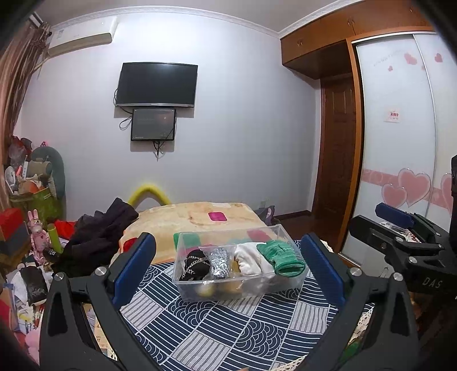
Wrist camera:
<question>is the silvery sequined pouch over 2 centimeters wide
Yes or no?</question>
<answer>Yes</answer>
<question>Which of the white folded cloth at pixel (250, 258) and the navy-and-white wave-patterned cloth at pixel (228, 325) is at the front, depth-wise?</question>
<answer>The navy-and-white wave-patterned cloth</answer>
